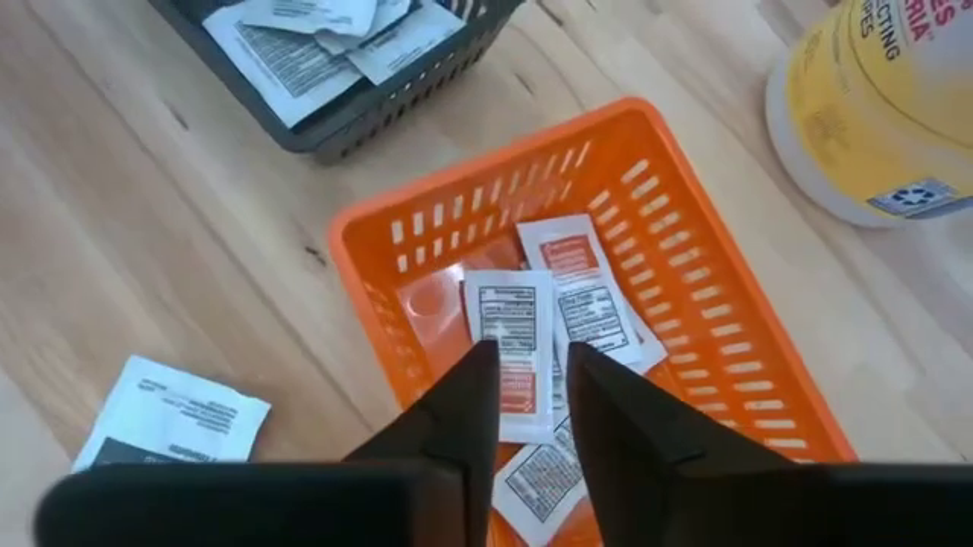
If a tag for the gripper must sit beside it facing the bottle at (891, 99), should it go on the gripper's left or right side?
right

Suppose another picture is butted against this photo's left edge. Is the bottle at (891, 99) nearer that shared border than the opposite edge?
no

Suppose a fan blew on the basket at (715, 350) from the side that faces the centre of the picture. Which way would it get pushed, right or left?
right

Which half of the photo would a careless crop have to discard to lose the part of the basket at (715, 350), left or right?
right

